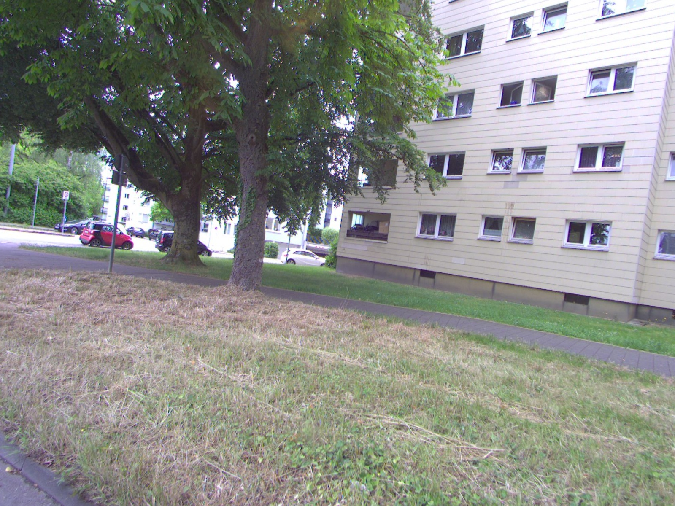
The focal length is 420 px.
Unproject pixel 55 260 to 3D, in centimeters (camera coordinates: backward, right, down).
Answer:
(-1372, -921, 24)

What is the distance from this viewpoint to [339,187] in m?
15.2

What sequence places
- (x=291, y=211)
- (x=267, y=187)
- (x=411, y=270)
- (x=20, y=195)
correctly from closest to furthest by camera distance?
(x=267, y=187), (x=291, y=211), (x=411, y=270), (x=20, y=195)

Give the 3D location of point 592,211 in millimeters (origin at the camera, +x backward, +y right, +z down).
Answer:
(-14475, 8931, -1396)

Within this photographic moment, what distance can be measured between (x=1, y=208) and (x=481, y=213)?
40.7 metres

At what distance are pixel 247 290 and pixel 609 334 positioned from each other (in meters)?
8.84

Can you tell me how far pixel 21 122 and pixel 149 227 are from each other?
6095 cm

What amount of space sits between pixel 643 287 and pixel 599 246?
2.19 metres

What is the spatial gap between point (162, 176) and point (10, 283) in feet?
43.8

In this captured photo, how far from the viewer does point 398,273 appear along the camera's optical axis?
19.9 m

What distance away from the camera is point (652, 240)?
14.4 meters

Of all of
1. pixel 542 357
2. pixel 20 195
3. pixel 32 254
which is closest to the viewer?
pixel 542 357

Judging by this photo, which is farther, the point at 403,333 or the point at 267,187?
the point at 267,187

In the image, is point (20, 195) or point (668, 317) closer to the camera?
point (668, 317)

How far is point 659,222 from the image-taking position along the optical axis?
14.4m

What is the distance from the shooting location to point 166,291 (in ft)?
25.9

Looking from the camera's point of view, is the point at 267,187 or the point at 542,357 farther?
the point at 267,187

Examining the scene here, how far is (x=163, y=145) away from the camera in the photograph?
15.2m

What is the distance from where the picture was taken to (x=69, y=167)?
152ft

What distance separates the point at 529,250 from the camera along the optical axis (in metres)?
15.8

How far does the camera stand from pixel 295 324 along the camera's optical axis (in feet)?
19.9

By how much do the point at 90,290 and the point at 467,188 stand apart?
48.6 feet

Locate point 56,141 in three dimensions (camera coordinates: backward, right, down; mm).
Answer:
(-17189, -11397, -4364)
